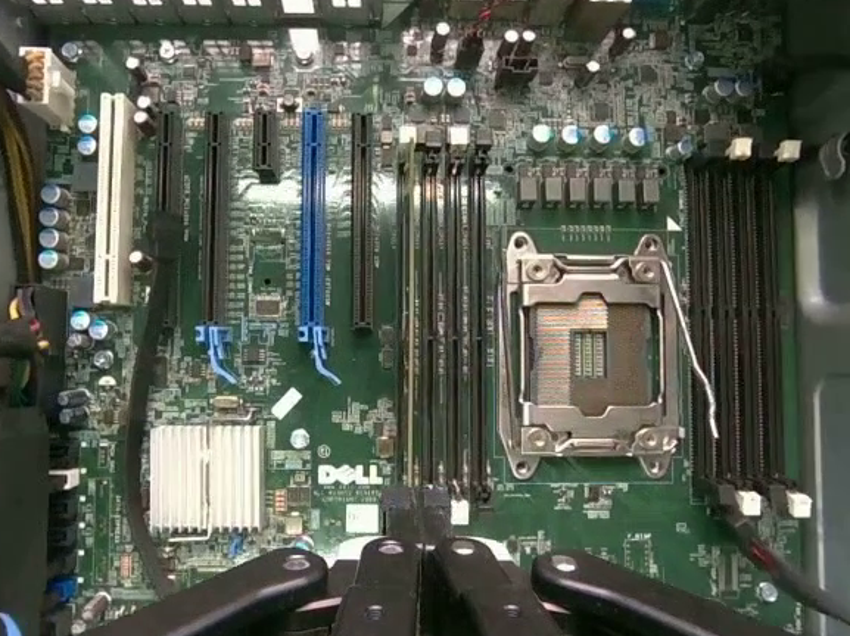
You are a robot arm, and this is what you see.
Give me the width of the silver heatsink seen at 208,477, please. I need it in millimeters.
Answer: 45 millimeters
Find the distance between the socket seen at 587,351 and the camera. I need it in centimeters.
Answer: 24.4 centimeters
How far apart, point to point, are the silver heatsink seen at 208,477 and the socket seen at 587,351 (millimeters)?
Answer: 166 millimeters
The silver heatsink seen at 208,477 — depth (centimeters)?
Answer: 23.5 centimeters
